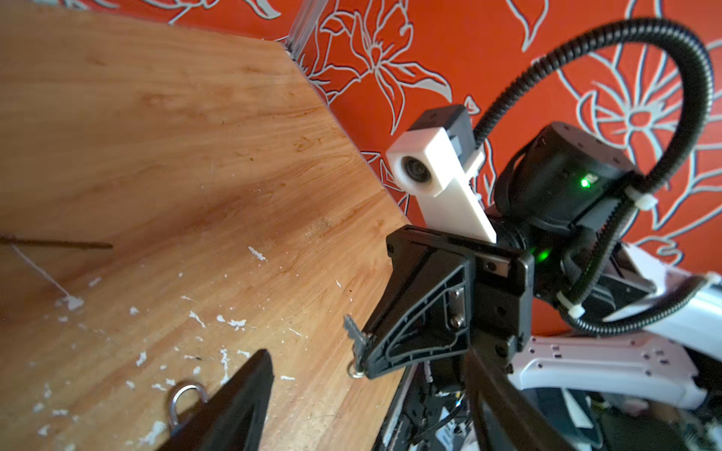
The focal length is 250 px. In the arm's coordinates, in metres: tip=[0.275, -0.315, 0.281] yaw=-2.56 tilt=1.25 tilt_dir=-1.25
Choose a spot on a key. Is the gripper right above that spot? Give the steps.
Key: pixel (354, 333)
Spot straight below the gripper: (204, 414)
Gap right in the image ~ 0.017 m
Gap up in the image ~ 0.020 m
Image right, in the arm's axes = (cos(yaw), sin(yaw)) = (cos(-2.56), sin(-2.56)) = (-0.836, -0.549)
Image up, in the arm's axes = (-sin(yaw), cos(yaw)) = (0.549, -0.836)
Move = gap right * image right + gap up * image up = 0.017 * (-0.836, -0.549) + 0.020 * (0.549, -0.836) = (-0.003, -0.026) m
Target = tip + move = (0.275, -0.315) + (-0.003, -0.026) = (0.272, -0.341) m
Distance to move = sqrt((-0.003)**2 + (-0.026)**2) = 0.026 m
Lined up (within 0.02 m)? 0.026 >= 0.02, so no
